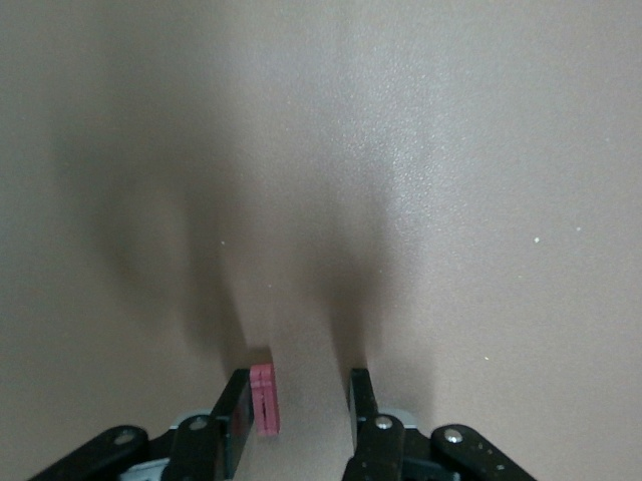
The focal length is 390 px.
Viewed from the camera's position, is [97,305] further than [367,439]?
Yes

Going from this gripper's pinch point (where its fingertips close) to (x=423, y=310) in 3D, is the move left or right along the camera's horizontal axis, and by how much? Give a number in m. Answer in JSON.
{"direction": "right", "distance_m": 0.049}

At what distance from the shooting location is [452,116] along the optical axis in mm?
141

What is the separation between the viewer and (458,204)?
0.145m

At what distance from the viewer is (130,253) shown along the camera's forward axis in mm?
148

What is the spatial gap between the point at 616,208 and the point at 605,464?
0.103 m

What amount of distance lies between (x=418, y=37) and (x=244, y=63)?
6.3cm

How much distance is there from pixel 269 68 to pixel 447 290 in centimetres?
10.5

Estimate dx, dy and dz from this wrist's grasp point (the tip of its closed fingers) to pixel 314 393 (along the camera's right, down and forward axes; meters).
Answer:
(0.007, -0.003, -0.011)

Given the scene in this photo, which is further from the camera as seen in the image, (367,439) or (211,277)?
(211,277)

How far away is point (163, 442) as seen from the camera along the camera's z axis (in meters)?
0.115

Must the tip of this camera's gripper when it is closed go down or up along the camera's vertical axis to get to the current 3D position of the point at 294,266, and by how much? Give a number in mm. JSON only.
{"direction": "up", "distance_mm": 54}

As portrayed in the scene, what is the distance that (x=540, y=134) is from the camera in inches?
5.56

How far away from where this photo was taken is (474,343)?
15.0 centimetres

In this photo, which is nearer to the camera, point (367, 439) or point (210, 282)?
point (367, 439)

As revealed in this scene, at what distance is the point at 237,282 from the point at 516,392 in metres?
0.118

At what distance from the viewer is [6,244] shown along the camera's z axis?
14.8 centimetres

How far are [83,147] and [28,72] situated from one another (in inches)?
1.27

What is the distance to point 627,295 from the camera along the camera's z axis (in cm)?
14.8

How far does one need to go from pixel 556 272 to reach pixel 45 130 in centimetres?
19.9

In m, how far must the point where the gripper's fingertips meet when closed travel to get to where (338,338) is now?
0.033

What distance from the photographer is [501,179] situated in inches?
5.64

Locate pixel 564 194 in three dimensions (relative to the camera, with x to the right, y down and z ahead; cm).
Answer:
(8.9, -1.9, 14.4)

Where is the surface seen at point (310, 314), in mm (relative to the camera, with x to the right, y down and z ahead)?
(-5, 27, 150)

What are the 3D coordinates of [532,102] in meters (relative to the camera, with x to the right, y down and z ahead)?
(0.076, -0.052, 0.140)
